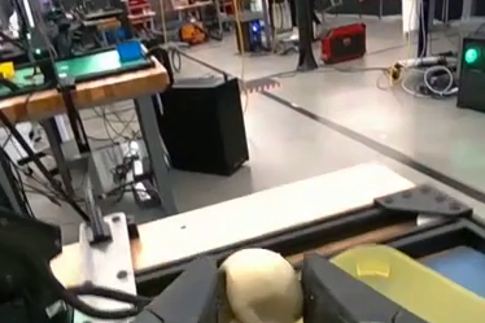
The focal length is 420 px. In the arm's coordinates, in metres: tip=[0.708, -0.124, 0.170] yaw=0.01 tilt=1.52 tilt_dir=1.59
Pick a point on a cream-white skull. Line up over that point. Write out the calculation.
Cream-white skull: pixel (253, 305)
Going straight down, the gripper lands at: (258, 282)
Gap right in the picture ≈ -0.002 m
Gap up in the picture ≈ -0.013 m
Picture right, in the arm's axes = (cos(yaw), sin(yaw)) = (cos(0.01), sin(0.01)) = (1.000, 0.010)
Picture up, in the arm's axes = (-sin(yaw), cos(yaw)) = (-0.010, 1.000)
Move = gap right × picture right + gap up × picture up = -0.002 × (1.000, 0.010) + (-0.013) × (-0.010, 1.000) = (-0.002, -0.013) m
Goal = tip + move = (0.708, -0.124) + (-0.002, -0.013) = (0.706, -0.137) m
Length of the move = √((-0.002)² + (-0.013)²) = 0.013 m
Lined up to begin with (within 0.02 m)? 0.013 < 0.02, so yes
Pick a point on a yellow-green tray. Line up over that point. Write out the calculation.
Yellow-green tray: pixel (454, 309)
Going straight down, the gripper lands at: (258, 282)
Gap right in the picture ≈ 0.103 m
Gap up in the picture ≈ 0.094 m (measured in the arm's xy plane; from this camera angle, the point appears below the landing spot)
Picture right, in the arm's axes = (cos(yaw), sin(yaw)) = (cos(0.01), sin(0.01)) = (1.000, 0.010)
Picture up, in the arm's axes = (-sin(yaw), cos(yaw)) = (-0.010, 1.000)
Move = gap right × picture right + gap up × picture up = 0.103 × (1.000, 0.010) + 0.094 × (-0.010, 1.000) = (0.102, 0.095) m
Goal = tip + move = (0.708, -0.124) + (0.102, 0.095) = (0.810, -0.029) m
Length of the move = √(0.102² + 0.095²) = 0.139 m
Lined up to begin with (within 0.02 m)? 0.139 ≥ 0.02, so no
